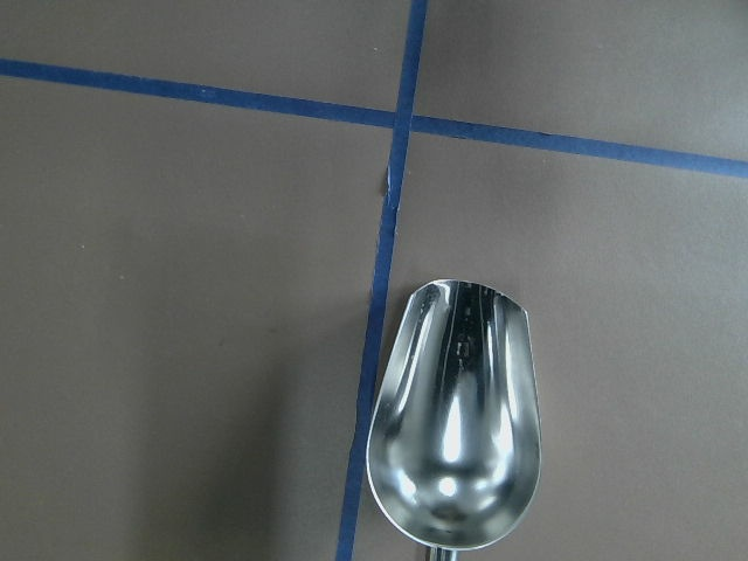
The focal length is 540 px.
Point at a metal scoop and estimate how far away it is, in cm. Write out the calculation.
Pixel: (455, 409)
Edges: (377, 402), (540, 441)
Size in pixels = √((540 − 377)² + (441 − 402)²) = 168 px
True size ≈ 9.8 cm
Distance from the camera = focal length × true size / size in pixels = 540 × 9.8 / 168 = 31.5 cm
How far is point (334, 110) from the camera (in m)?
0.331
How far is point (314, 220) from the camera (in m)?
0.332
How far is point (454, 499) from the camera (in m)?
0.310
